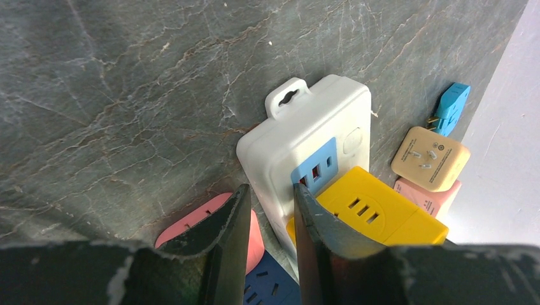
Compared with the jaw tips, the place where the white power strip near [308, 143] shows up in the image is higher.
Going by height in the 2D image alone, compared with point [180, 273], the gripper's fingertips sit higher.
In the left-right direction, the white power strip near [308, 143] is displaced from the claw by 1.9 cm right.
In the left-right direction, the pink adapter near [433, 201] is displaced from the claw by 19.3 cm right.
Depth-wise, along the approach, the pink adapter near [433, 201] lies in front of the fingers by 8.1 cm.
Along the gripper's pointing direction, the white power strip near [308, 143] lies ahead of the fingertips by 1.0 cm.
